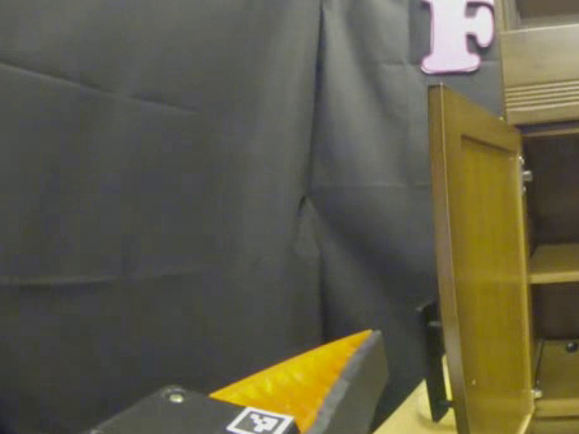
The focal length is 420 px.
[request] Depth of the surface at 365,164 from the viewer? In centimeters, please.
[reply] It's roughly 42.6 cm from the lens.
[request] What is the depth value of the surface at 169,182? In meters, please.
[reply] 0.405 m or so.
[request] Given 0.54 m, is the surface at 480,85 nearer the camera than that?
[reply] yep
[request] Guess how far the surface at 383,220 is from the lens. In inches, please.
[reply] Maybe 16.5 in.
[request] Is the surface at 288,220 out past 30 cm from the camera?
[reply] yep
